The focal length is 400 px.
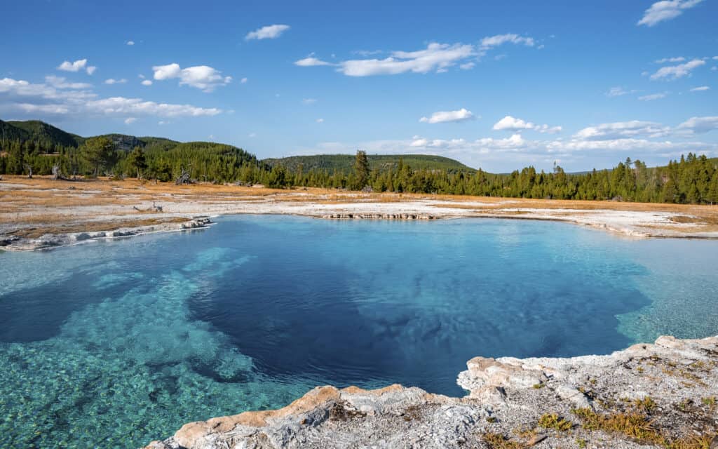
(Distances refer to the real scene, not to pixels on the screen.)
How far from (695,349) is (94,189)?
86.5m

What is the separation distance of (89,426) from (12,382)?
3377 mm

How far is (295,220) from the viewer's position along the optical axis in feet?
146

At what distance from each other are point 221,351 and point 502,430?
8.45 m

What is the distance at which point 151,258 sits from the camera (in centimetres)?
2331

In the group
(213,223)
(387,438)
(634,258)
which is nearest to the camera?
(387,438)

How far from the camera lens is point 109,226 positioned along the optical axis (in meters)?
30.7

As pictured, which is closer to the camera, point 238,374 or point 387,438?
point 387,438

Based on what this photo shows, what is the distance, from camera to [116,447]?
306 inches

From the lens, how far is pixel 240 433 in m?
6.89

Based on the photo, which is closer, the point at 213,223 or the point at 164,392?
the point at 164,392

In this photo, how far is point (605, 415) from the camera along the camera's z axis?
724cm

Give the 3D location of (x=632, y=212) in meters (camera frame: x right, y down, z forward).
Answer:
(37.93, -1.61, 56.03)

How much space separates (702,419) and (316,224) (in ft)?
120

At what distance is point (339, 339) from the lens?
13.4 metres

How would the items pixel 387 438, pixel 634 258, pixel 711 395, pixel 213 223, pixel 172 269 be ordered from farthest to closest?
pixel 213 223, pixel 634 258, pixel 172 269, pixel 711 395, pixel 387 438

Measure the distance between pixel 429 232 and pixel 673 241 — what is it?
63.4 ft

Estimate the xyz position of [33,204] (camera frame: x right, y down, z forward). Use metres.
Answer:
(-35.01, -2.15, 43.38)

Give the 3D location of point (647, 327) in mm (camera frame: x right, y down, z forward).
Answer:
(10241, 3646, 14320)

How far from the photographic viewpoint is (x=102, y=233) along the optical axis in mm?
28109

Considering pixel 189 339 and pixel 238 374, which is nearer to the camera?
pixel 238 374

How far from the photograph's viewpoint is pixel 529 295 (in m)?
18.4

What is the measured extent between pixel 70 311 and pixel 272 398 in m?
10.2
